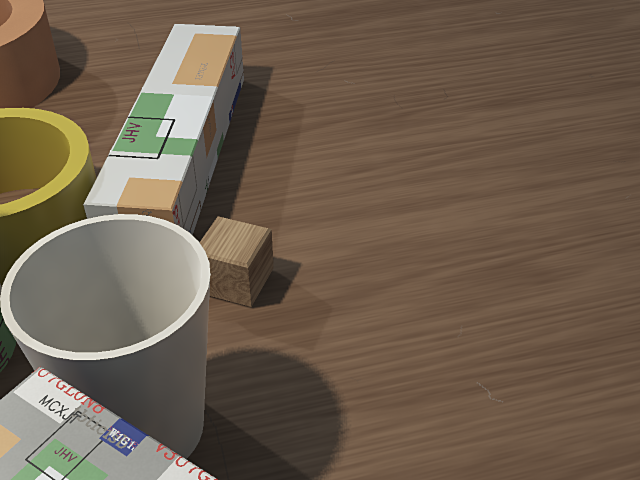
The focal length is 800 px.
**Question:** Say the depth of the block at 238,259. Measure in centimetres. Answer in JSON.
**Answer:** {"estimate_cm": 36.9}

**Question:** Say the depth of the cup at 115,308. Measure in centimetres. Answer in JSON.
**Answer:** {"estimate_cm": 32.3}

**Question:** Say the depth of pixel 491,330. Measure in centimetres. Answer in JSON.
**Answer:** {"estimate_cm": 37.5}

**Question:** Say the depth of the box at 174,129. Measure in centimetres. Answer in JSON.
**Answer:** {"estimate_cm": 42.8}

